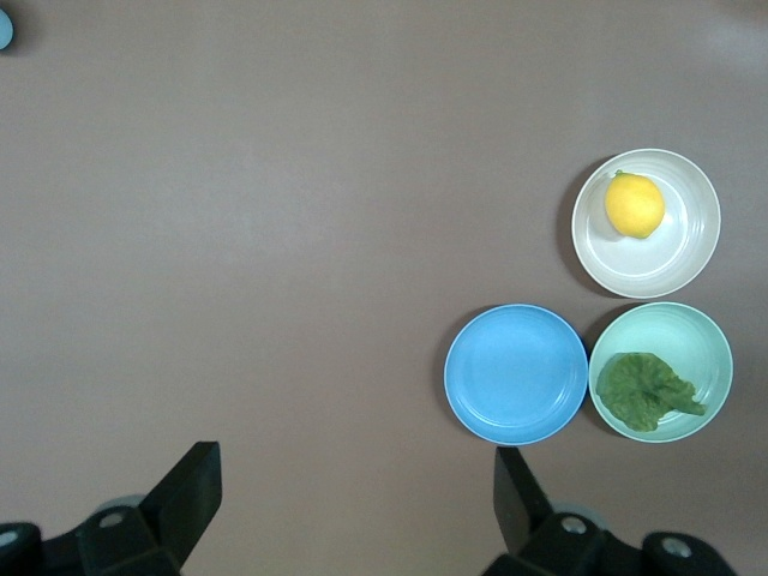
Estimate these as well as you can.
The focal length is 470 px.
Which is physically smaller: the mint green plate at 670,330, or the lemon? the lemon
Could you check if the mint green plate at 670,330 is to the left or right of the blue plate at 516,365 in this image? right
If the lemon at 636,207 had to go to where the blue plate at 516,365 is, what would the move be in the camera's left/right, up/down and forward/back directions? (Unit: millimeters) left 127 mm / down 209 mm / forward 82 mm
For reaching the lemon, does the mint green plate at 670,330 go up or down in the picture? up
